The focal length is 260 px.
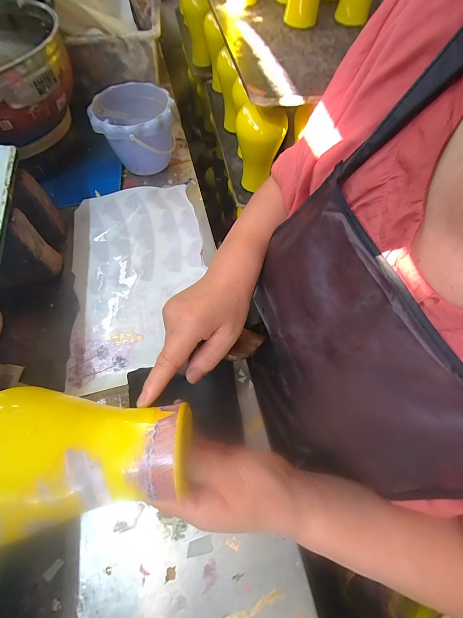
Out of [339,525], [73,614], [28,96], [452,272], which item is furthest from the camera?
[28,96]

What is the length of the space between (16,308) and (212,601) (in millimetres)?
476

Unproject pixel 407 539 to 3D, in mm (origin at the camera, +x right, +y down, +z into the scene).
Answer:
(155, 203, 229)

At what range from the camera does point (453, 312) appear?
0.501ft

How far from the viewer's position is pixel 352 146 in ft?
0.687

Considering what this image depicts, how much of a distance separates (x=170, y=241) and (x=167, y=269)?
61 millimetres

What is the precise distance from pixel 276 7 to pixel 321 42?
6.86 inches

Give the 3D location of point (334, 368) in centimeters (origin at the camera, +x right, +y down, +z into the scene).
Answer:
(8.9, 5.1, 22.3)

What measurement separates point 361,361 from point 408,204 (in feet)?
0.384

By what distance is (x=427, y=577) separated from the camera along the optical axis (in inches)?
8.69

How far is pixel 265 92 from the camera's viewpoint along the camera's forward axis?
41.9 cm

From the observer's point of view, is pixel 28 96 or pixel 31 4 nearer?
pixel 28 96

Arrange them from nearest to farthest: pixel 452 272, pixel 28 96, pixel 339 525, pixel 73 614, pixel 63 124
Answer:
pixel 452 272, pixel 339 525, pixel 73 614, pixel 28 96, pixel 63 124

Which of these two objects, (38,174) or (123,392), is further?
(38,174)

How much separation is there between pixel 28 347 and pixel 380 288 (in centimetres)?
48.3

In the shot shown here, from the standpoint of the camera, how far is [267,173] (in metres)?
0.583

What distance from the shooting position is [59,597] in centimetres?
28.1

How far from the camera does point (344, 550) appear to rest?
0.220m

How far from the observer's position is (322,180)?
23.8 cm

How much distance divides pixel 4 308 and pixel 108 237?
0.659 ft

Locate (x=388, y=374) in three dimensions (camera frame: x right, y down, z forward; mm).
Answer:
(117, 49, 192)

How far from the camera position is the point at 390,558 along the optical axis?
0.225 meters

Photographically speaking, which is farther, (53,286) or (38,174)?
(38,174)
